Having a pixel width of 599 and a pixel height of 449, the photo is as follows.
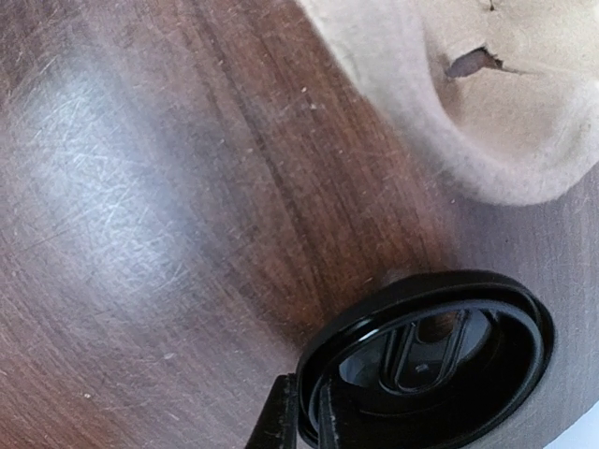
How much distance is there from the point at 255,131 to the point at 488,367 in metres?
0.127

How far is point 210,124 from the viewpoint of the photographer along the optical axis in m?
0.083

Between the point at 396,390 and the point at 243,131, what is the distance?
11.0cm

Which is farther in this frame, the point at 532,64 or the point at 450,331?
the point at 450,331

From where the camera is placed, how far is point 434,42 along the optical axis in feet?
0.264

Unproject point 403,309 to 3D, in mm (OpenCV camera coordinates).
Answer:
(27, 24, 82)

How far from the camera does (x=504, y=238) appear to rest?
0.104m

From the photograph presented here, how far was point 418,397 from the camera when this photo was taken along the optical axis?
0.113m

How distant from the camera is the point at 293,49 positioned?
80 millimetres

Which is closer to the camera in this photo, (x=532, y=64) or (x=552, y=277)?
(x=532, y=64)

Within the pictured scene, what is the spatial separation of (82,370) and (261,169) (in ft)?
0.366

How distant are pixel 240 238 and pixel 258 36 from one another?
5.9cm

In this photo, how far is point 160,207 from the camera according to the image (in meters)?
0.087

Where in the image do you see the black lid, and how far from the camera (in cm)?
[430,366], 11.0 cm

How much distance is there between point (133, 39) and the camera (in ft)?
0.239

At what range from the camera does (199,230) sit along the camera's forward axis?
0.298 ft

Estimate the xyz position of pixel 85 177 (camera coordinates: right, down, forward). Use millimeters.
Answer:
(-68, -14, 82)
